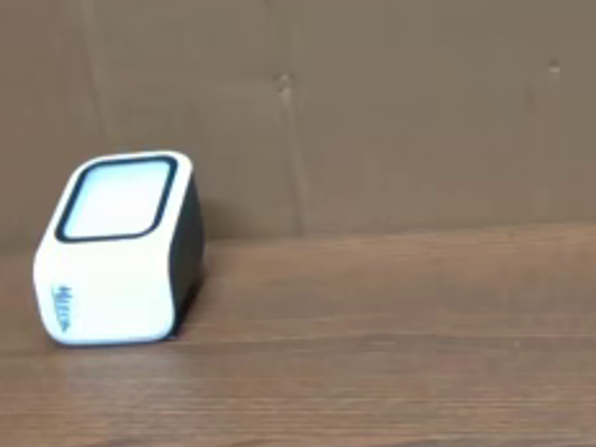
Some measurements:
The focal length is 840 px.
Could you estimate how far the point at (468, 124) is from the camera? A rough figure will do.
Answer:
About 61 centimetres.
Depth to the point at (232, 235), please. A rough figure will do.
Answer:
About 68 centimetres.
For this image, determine the depth of the point at (571, 214). A rough figure will do.
Answer:
About 61 centimetres.
From the viewpoint of this shot, is the point at (57, 420) under 20 centimetres away? True or false?
Answer:
False.
Find the real distance, not the image one, between the point at (111, 181) and the point at (468, 124). A rough figure will do.
Answer:
About 26 centimetres.
